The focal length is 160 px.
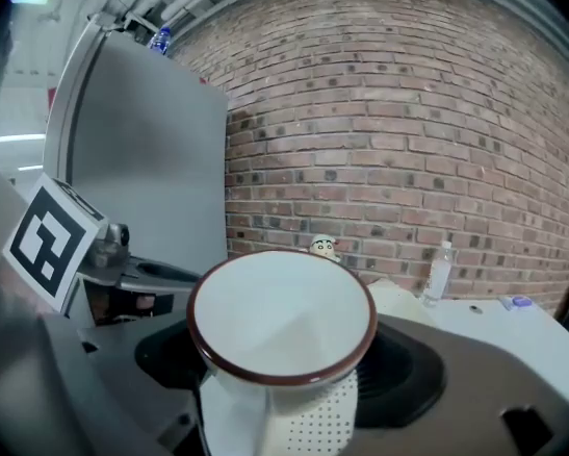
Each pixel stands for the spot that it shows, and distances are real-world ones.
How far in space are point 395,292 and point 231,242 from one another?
2.146 ft

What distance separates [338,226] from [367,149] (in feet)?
0.896

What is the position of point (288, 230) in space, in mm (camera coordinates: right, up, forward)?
(16, -10, 593)

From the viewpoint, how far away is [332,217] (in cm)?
52.4

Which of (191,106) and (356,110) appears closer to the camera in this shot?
(191,106)

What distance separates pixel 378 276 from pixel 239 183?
2.129 ft

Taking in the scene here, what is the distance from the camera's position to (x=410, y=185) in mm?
411

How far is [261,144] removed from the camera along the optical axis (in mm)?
578

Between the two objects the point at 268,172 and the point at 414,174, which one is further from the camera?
the point at 268,172

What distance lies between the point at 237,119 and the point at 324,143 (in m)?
0.399

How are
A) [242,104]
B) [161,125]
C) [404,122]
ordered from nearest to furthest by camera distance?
[161,125] → [404,122] → [242,104]

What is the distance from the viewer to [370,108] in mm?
412

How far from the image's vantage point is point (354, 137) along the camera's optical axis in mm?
453

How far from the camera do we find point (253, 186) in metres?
0.621

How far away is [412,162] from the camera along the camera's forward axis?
0.396 meters

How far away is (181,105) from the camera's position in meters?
0.357

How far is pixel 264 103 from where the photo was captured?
544 millimetres

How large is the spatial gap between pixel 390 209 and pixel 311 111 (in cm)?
43.2

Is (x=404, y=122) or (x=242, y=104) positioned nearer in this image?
(x=404, y=122)

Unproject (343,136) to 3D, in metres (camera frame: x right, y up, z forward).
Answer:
(0.195, 0.303, 0.465)

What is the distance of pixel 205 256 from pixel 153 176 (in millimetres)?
315

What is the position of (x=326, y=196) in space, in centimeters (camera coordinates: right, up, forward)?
(14.1, 10.9, 52.1)

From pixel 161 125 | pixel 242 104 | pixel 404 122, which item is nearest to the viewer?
pixel 161 125
